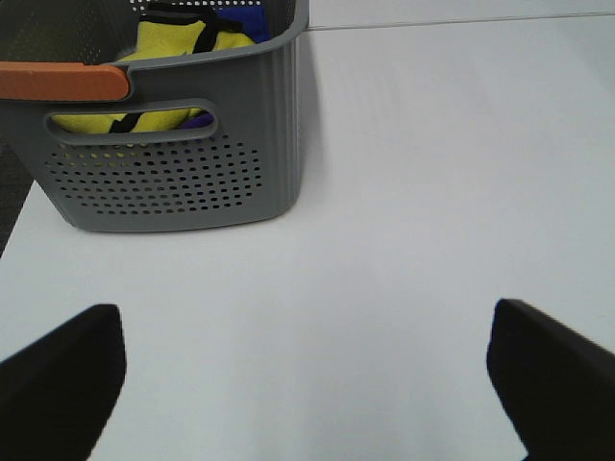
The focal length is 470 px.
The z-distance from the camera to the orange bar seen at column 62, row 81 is 11 inches.
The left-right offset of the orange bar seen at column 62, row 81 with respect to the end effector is 6 inches to the left.
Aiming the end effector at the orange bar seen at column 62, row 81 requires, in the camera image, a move up.
